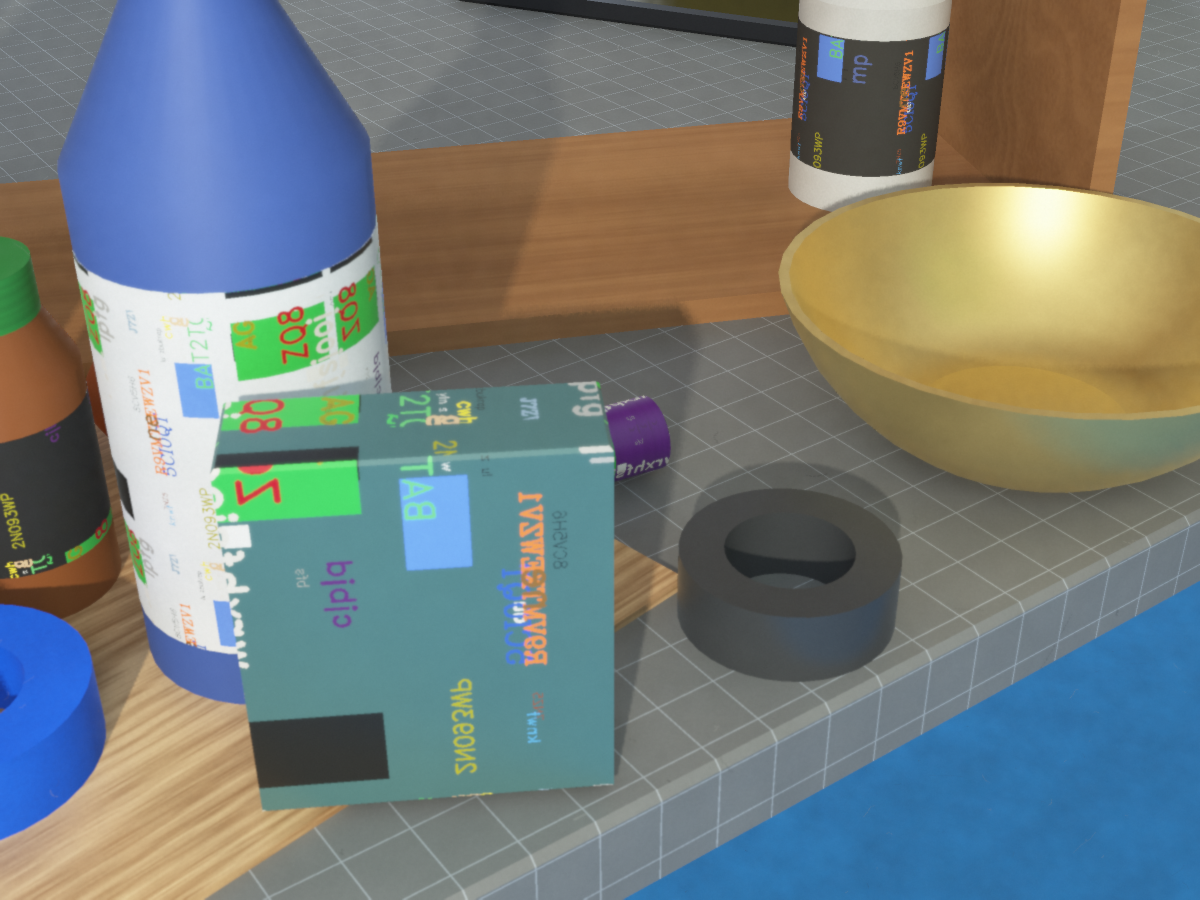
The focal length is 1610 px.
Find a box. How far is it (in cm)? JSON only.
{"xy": [421, 591], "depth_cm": 31.5}
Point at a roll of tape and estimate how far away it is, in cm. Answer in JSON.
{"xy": [784, 617], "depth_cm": 37.0}
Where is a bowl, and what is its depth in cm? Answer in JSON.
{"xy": [1009, 329], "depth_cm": 51.1}
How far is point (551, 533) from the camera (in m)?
0.311
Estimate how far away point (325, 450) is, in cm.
30.2
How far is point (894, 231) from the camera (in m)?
0.509
